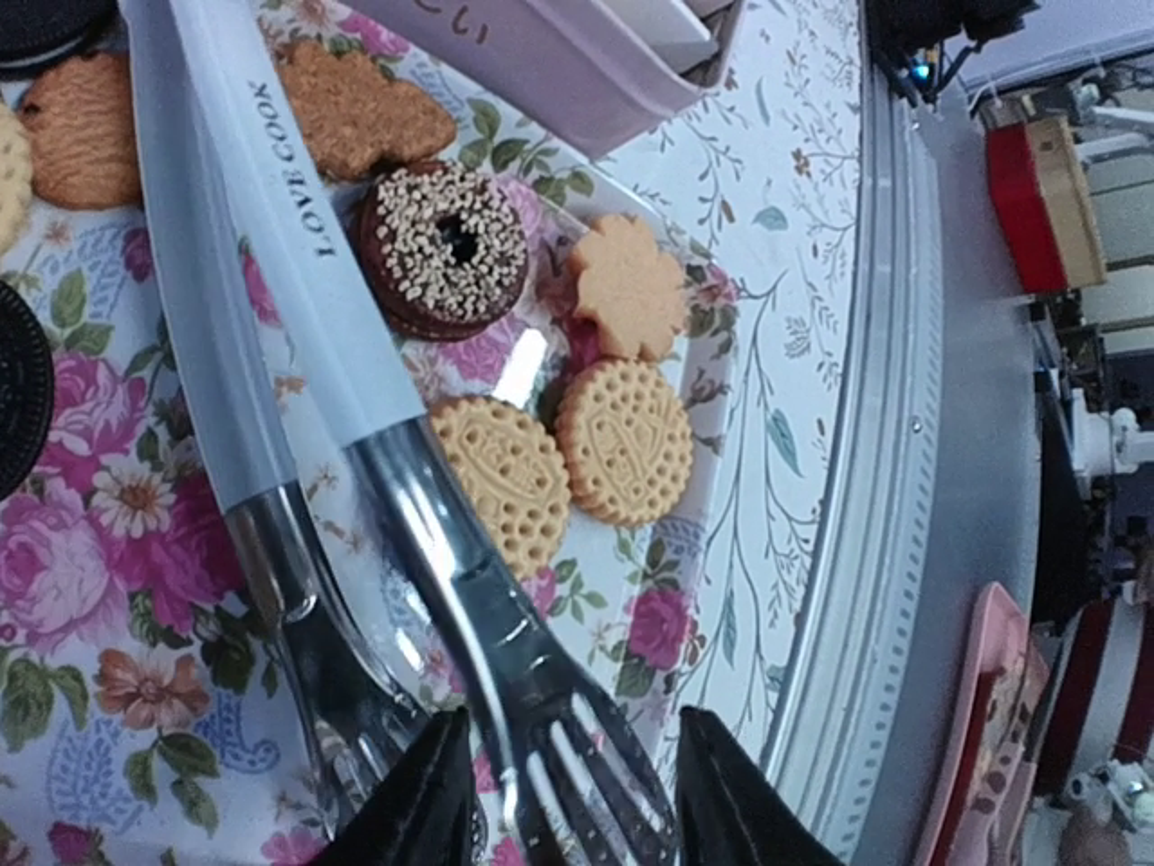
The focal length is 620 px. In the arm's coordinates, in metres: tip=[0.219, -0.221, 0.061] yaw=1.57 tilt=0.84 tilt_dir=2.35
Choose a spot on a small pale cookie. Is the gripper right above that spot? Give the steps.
Small pale cookie: pixel (622, 423)
Going straight down, the gripper lands at: (574, 736)
Offset right in the picture ≈ 0.053 m
Offset up in the picture ≈ 0.060 m
Picture right, in the arm's axes = (cos(yaw), sin(yaw)) = (cos(1.57), sin(1.57)) = (0.001, 1.000)
Picture up, in the arm's axes = (-sin(yaw), cos(yaw)) = (-1.000, 0.001)
Move = offset right · picture right + offset up · picture up = 0.053 · (0.001, 1.000) + 0.060 · (-1.000, 0.001) = (-0.060, 0.053) m
Target = tip + move = (0.219, -0.221) + (-0.060, 0.053) = (0.159, -0.168) m
Length of the move = √((-0.060)² + 0.053²) = 0.080 m
Lined up (within 0.02 m)? 0.080 ≥ 0.02, so no
